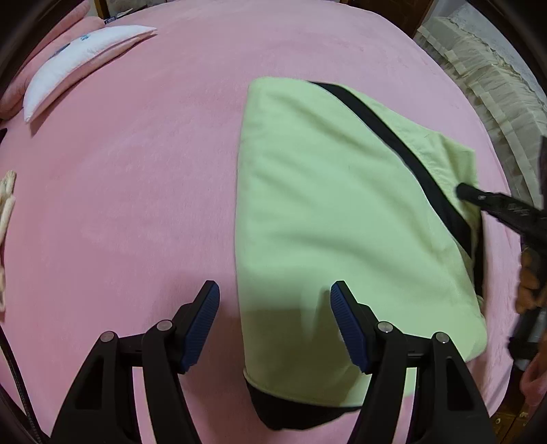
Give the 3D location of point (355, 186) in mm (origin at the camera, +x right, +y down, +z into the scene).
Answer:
(70, -38, 166)

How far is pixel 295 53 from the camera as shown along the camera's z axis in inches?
10.62

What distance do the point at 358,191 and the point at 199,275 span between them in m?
0.15

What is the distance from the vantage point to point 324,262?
0.15 meters

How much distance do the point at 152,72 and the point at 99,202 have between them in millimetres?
253

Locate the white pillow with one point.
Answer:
[79,61]

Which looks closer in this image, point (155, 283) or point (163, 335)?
point (163, 335)

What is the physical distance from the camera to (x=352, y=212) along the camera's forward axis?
0.525 feet

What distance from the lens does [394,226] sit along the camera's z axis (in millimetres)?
161

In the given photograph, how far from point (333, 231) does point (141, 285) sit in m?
0.16

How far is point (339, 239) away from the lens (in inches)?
6.06

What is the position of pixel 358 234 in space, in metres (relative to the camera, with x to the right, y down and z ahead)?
(0.067, 0.002, 0.156)

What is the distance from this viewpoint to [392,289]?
15.1cm

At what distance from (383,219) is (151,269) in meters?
0.20

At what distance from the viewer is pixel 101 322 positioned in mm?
131

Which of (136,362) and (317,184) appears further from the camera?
(317,184)

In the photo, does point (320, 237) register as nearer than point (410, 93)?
Yes

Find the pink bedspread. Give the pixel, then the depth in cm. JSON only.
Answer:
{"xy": [137, 188], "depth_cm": 16.9}

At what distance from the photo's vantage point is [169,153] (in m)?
0.18
